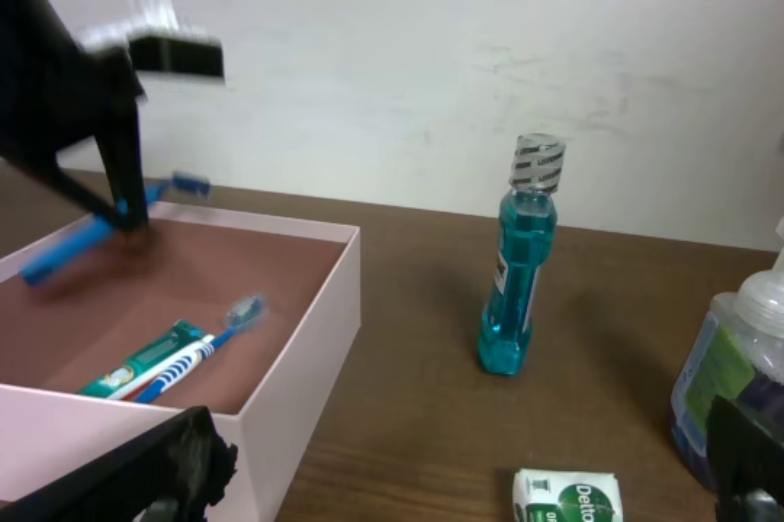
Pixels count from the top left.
To look directly at the soap bar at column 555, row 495, should a person facing the camera head-on turn left or right?
Answer:
left
In normalised coordinates running from -1 at the left edge to +1 at the right edge, is the soap bar's horizontal coordinate negative or positive?
Answer:
positive
